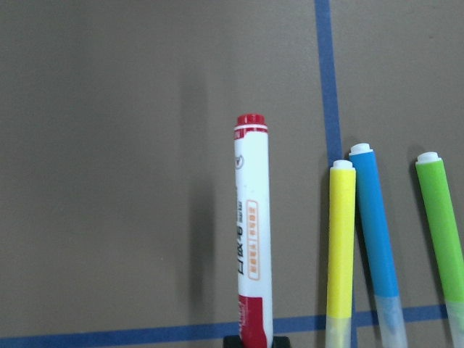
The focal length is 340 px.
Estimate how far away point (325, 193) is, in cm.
22.5
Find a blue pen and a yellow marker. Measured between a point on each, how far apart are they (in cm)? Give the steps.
Blue pen: at (370, 199), depth ≈ 21.5 cm
Yellow marker: at (337, 324), depth ≈ 21.5 cm
Offset in the image plane ≈ 8.3 cm
Depth offset = 21.5 - 21.5 = 0.0 cm
Total distance = √(offset in the image plane² + depth offset²) = √(8.3² + 0.0²) = 8.3 cm
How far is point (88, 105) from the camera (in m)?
0.215
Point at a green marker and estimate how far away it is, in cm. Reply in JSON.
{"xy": [429, 164], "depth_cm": 21.5}
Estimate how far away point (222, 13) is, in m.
0.222
